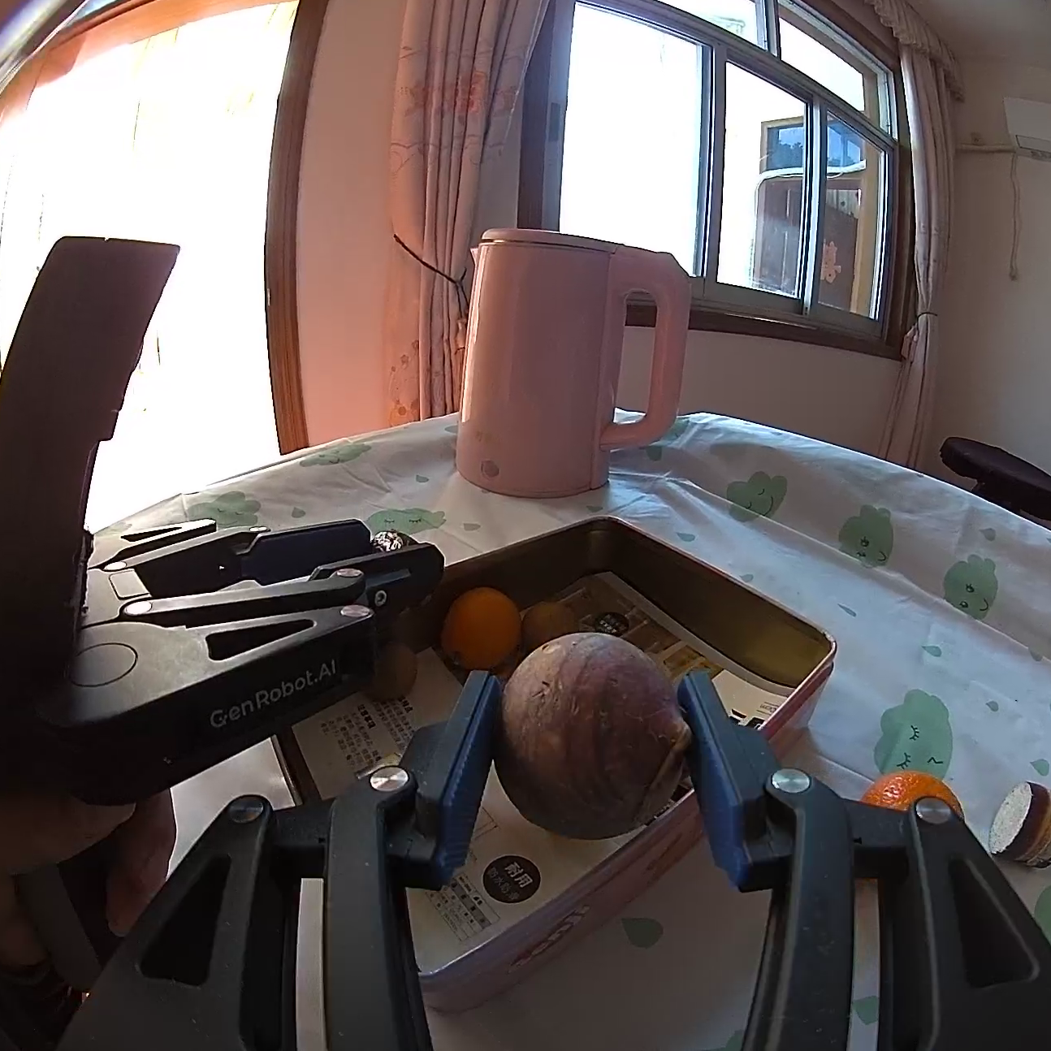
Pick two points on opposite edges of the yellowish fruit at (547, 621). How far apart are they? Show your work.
Actual size ≈ 2.6 cm
Endpoints: (522, 632), (572, 611)
Size in pixels = √((572 - 522)² + (632 - 611)²) = 54 px
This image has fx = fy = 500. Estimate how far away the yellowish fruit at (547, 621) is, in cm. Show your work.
Depth = focal length · actual size / size in pixels = 500 · 2.6 / 54 = 24.1 cm
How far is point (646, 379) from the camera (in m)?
1.275
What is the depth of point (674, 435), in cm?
44.1
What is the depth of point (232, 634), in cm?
8.3
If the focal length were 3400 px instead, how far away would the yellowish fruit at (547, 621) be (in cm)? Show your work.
Depth = focal length · actual size / size in pixels = 3400 · 2.6 / 54 = 163.7 cm
